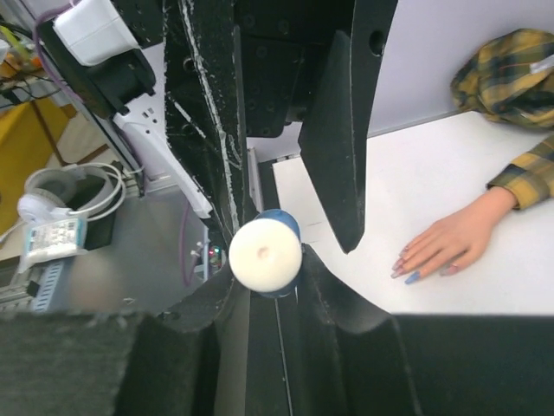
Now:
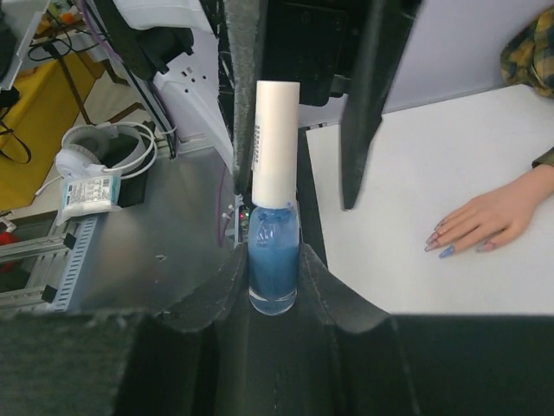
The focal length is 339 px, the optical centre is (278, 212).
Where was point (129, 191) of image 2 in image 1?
[96, 233]
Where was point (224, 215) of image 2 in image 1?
[193, 252]
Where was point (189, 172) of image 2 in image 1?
[157, 211]
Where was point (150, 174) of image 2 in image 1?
[118, 214]
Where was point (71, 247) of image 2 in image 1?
[34, 295]
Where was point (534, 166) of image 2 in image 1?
[488, 189]
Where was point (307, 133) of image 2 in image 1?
[274, 165]
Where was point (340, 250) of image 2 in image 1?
hidden
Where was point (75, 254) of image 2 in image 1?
[39, 302]
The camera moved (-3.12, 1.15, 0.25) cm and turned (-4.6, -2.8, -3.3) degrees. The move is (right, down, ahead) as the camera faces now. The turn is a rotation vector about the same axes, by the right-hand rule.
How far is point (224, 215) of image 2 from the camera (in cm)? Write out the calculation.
Same point in image 1: (193, 252)
Lens distortion: small
Without the rotation = (193, 252) rotated by (4.6, 2.8, 3.3) degrees = (209, 220)
Disparity in x = 209 - 224 = -15 px
Pixels from centre = 209 - 278 = -69 px
Depth = (focal length × move right - pixels from centre × move ahead) / disparity = (339 × (-3.12) - (-69) × 0.25) / (-15) = (-1057.68 - (-17.25)) / (-15) = -1040.43 / (-15) = 69.4 cm
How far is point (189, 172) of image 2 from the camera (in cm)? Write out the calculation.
Same point in image 1: (157, 211)
Lens distortion: small
Without the rotation = (157, 211) rotated by (4.6, 2.8, 3.3) degrees = (176, 178)
Disparity in x = 176 - 189 = -13 px
Pixels from centre = 176 - 278 = -102 px
Depth = (focal length × move right - pixels from centre × move ahead) / disparity = (339 × (-3.12) - (-102) × 0.25) / (-13) = (-1057.68 - (-25.5)) / (-13) = -1032.18 / (-13) = 79.4 cm
